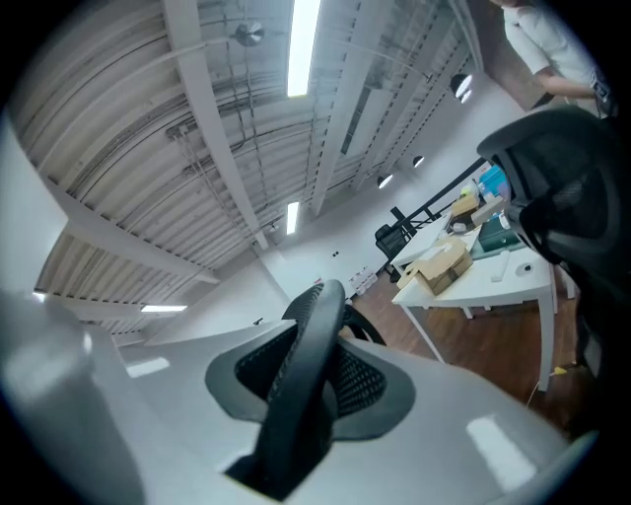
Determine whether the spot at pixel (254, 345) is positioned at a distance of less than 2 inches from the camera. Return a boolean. False
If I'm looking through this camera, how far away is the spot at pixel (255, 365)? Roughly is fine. 2 inches.
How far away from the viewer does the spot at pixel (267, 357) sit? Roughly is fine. 3 inches.
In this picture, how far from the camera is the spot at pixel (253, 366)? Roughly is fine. 2 inches.
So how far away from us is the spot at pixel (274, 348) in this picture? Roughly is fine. 3 inches.
